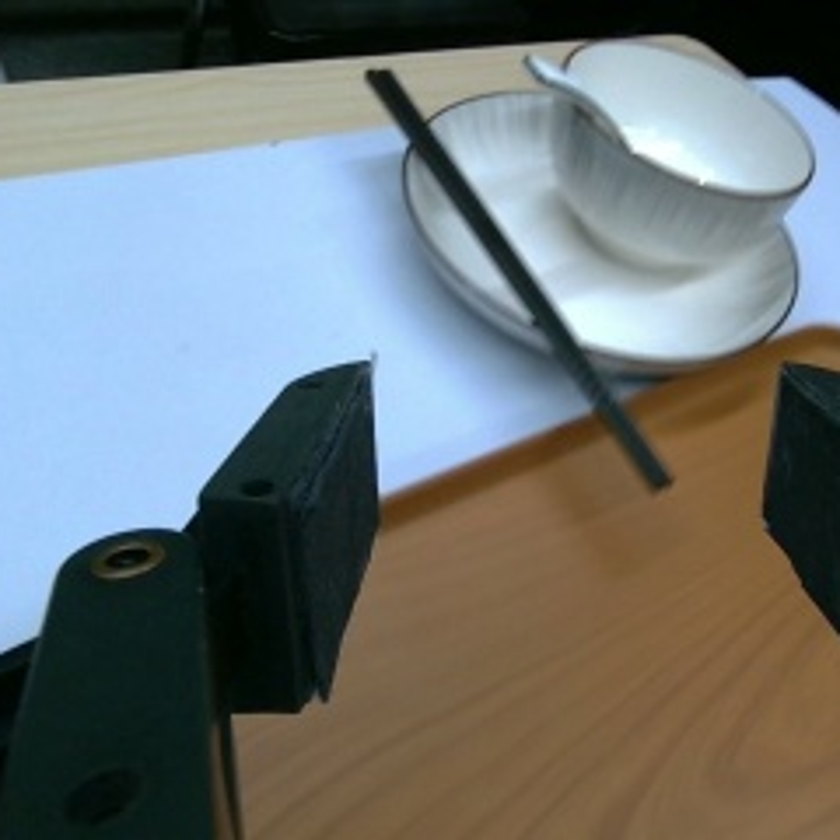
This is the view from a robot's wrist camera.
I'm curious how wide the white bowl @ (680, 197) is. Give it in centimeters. 10.7 centimeters.
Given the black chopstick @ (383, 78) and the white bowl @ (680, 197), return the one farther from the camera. The black chopstick.
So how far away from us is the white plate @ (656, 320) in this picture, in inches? 13.0 inches.
